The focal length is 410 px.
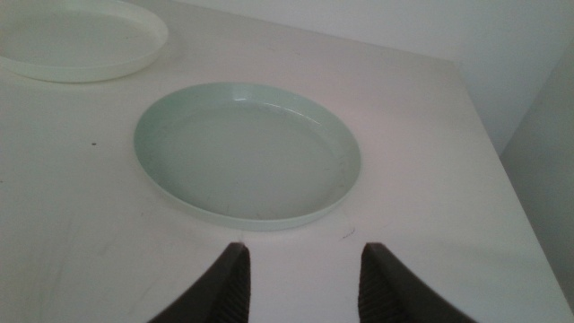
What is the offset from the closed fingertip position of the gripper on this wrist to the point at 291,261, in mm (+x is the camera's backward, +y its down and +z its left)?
(-156, 37, 3)

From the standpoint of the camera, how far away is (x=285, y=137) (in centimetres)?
38.0

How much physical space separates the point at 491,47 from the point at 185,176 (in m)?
0.495

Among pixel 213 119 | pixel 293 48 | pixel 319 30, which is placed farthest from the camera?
pixel 319 30

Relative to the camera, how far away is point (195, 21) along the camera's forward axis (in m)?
0.547

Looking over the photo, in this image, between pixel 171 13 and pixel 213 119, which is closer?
pixel 213 119

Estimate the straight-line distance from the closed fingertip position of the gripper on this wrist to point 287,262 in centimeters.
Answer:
15.9

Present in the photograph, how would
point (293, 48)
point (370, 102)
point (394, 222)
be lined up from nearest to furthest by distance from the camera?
point (394, 222)
point (370, 102)
point (293, 48)

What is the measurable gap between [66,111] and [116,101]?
4.3 cm

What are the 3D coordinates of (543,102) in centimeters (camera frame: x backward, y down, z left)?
(-60.4, -8.6, -38.0)

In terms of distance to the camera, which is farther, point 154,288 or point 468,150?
point 468,150

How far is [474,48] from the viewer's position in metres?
0.593

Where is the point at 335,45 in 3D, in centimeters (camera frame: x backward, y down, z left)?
(-57.6, -16.3, -6.9)

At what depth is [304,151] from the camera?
369 mm

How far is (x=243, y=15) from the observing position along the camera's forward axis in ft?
1.952

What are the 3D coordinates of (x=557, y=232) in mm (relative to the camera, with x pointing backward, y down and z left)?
(-511, 91, -339)

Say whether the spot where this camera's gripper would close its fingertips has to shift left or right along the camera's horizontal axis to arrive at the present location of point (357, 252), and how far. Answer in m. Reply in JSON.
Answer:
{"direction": "right", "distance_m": 0.044}

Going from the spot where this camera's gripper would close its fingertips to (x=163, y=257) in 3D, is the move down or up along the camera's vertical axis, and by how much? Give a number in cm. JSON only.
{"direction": "down", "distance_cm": 3.0}

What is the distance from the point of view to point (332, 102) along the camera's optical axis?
45.0 cm

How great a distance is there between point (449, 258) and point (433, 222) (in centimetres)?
3.6

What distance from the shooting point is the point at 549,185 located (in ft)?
1.801

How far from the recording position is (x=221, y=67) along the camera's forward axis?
0.463 m

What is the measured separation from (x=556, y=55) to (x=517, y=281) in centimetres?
43.4

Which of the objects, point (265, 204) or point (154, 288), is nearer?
point (154, 288)

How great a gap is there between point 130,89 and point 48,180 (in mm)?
136

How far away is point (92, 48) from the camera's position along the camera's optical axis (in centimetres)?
43.8

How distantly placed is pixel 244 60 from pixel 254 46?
4.6 cm
